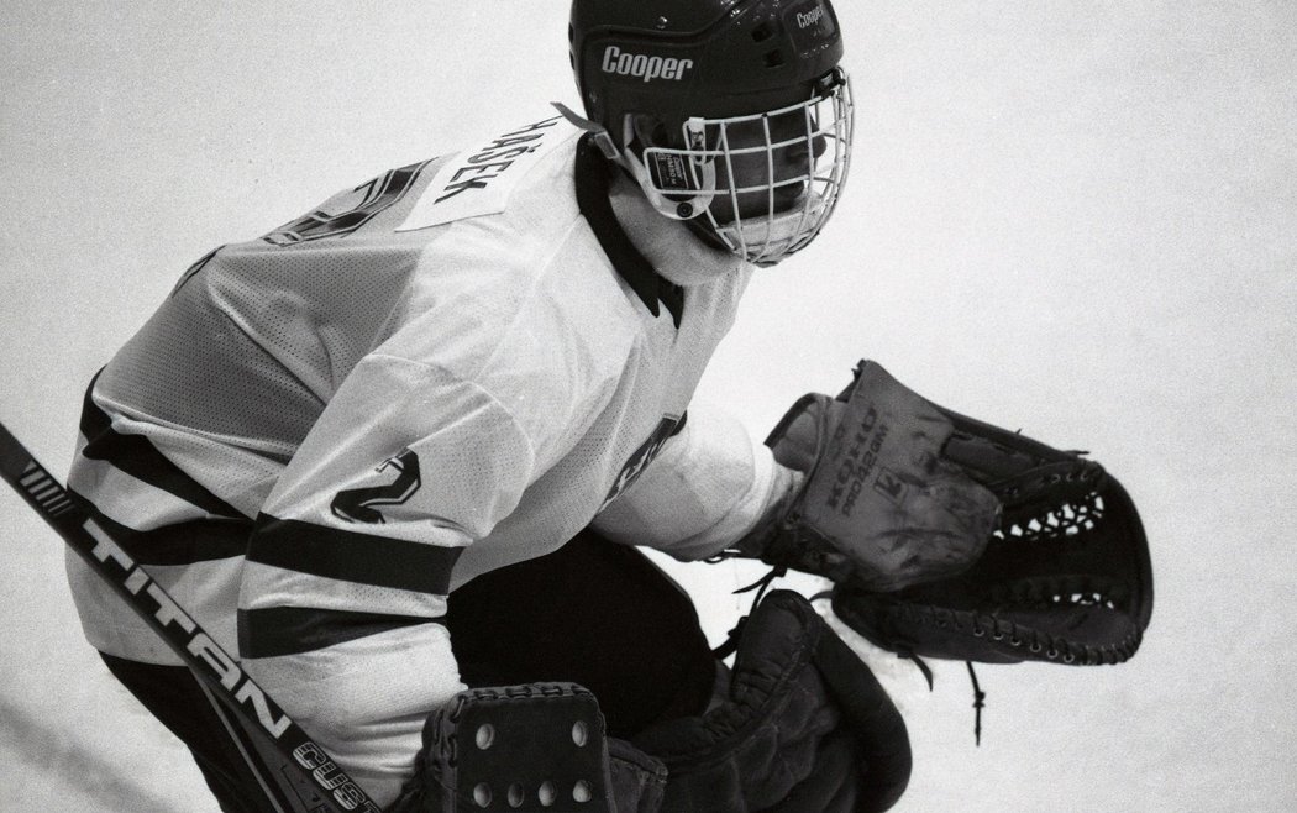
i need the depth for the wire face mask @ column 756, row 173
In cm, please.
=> 169.7 centimetres
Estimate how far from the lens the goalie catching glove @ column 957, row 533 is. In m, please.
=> 2.181 metres
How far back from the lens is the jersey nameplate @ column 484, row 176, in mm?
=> 1736 millimetres
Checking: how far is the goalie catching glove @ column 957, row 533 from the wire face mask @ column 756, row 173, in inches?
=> 24.7 inches
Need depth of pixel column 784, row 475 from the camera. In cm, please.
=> 218.7 centimetres
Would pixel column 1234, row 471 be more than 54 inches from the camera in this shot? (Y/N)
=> Y
